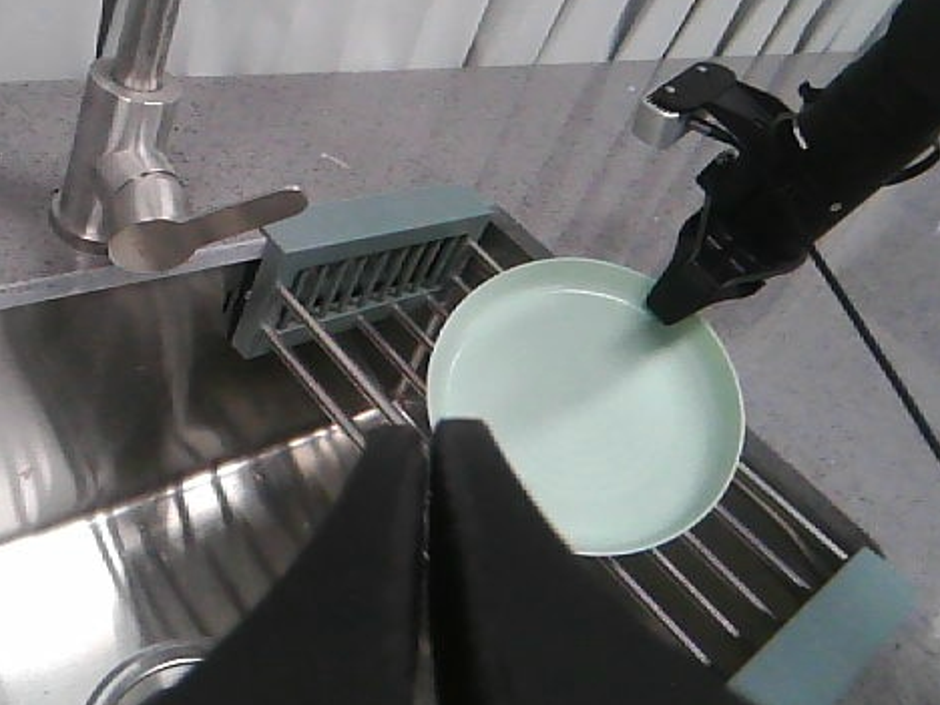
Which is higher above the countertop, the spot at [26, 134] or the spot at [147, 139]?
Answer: the spot at [147, 139]
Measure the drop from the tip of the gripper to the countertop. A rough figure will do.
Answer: 243 millimeters
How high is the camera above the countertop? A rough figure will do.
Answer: 331 millimeters
